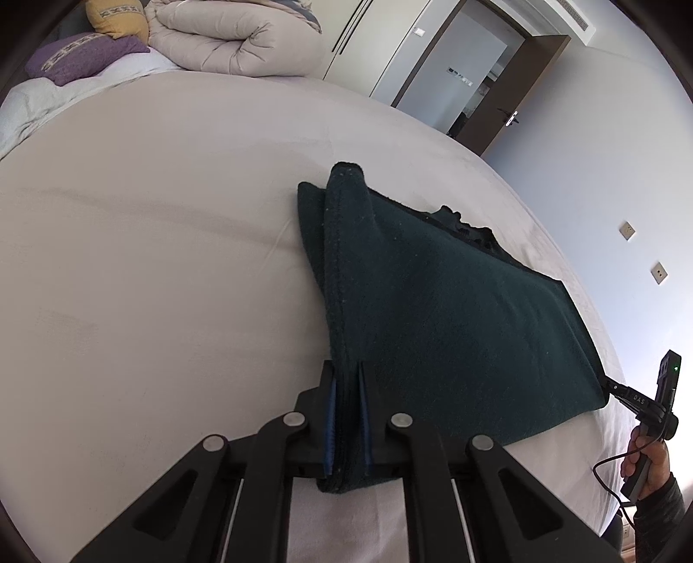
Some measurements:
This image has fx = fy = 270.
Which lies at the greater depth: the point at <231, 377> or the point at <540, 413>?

point at <540, 413>

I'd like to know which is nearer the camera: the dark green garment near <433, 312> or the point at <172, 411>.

point at <172, 411>

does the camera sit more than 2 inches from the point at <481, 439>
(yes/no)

Yes.

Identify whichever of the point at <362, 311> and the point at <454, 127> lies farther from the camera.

point at <454, 127>

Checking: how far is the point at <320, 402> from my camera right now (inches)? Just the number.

3.4

